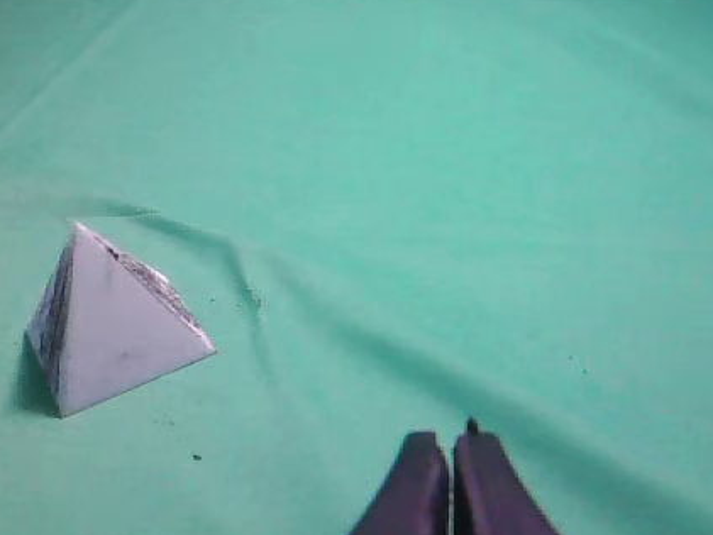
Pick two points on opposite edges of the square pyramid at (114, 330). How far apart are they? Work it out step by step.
Real size ≈ 6.4 cm
Edge pixels: (70, 231), (139, 385)
Size in pixels = √((139 - 70)² + (385 - 231)²) = 169 px
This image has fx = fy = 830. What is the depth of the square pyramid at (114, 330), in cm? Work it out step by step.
Depth = focal length · real size / size in pixels = 830 · 6.4 / 169 = 31.4 cm
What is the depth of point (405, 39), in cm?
58.5
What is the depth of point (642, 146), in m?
0.453
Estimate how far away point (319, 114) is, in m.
0.500
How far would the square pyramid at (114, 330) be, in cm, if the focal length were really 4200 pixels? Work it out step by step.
Depth = focal length · real size / size in pixels = 4200 · 6.4 / 169 = 159.1 cm
